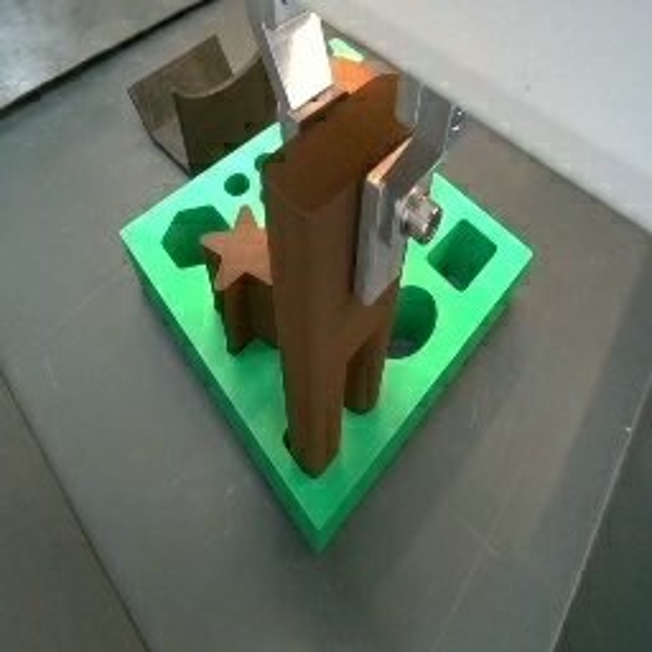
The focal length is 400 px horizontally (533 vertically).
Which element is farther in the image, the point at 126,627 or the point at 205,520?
the point at 205,520

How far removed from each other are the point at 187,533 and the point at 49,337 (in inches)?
6.99

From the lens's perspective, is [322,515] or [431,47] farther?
[322,515]

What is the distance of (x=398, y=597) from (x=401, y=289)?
15.5 cm

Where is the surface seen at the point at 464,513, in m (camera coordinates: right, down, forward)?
(0.099, 0.094, 0.269)

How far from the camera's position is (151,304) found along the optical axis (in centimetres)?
34.1

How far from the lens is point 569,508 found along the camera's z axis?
271mm

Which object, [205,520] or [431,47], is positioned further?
[205,520]

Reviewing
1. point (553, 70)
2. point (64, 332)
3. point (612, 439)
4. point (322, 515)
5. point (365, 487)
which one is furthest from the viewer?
point (64, 332)

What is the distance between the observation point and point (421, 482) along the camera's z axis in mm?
278

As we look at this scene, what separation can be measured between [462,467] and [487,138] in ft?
0.989

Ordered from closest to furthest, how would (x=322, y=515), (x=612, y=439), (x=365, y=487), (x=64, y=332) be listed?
(x=322, y=515) → (x=365, y=487) → (x=612, y=439) → (x=64, y=332)

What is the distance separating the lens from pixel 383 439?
23.9 cm

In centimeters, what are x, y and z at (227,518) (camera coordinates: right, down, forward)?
(-6.0, 9.5, 26.5)

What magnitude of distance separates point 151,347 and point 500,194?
1.159 ft

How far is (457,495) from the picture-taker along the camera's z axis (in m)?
0.274

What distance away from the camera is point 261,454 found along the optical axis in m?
0.246

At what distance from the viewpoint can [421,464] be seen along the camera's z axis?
11.14 inches

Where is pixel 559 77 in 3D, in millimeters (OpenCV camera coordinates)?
(40, -31, 65)

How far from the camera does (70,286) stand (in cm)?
34.8

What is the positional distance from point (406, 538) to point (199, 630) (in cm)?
13.5

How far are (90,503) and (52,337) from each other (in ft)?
0.393

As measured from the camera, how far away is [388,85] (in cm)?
14.6
